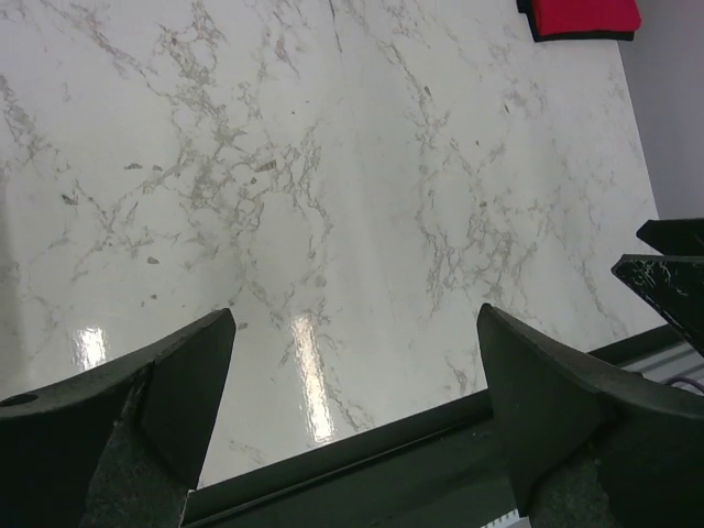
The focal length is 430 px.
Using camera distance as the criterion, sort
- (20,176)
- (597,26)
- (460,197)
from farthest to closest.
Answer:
(597,26), (460,197), (20,176)

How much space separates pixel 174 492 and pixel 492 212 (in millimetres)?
528

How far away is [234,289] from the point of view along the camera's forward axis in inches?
16.88

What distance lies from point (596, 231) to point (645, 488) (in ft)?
2.171

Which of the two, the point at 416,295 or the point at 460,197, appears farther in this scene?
the point at 460,197

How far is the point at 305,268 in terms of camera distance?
45.9 cm

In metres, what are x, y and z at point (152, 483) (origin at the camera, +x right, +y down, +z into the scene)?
(-0.044, 0.047, 0.092)

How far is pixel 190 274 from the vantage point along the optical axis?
1.360ft

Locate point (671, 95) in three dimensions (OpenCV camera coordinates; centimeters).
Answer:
(52.3, -28.5, 71.2)

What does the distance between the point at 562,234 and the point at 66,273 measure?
598 millimetres

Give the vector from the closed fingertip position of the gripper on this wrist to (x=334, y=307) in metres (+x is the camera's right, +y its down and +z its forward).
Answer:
(-0.024, 0.026, 0.318)

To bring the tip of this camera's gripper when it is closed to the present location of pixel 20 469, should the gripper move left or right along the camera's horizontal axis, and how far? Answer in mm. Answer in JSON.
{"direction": "left", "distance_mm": 43}

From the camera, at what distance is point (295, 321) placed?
1.472ft

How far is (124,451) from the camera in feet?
0.265

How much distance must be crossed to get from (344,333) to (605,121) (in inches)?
21.64

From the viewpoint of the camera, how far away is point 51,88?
15.22 inches

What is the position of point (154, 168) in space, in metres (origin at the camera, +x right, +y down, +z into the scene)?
(-0.196, -0.093, 0.413)

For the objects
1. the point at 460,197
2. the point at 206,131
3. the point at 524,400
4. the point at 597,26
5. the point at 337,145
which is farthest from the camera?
the point at 597,26

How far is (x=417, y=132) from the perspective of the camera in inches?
21.08

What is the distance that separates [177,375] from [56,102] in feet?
1.328

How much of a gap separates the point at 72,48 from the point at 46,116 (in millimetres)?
70

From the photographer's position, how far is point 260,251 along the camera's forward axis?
17.44 inches

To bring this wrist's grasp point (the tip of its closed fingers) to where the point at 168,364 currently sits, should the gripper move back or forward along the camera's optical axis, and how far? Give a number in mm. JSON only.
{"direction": "back", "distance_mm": 51}

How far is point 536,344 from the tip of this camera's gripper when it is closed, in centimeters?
6.2

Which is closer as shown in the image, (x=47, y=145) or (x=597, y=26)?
(x=47, y=145)

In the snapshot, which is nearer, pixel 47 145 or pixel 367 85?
pixel 47 145

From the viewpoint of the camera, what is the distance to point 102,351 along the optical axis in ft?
1.241
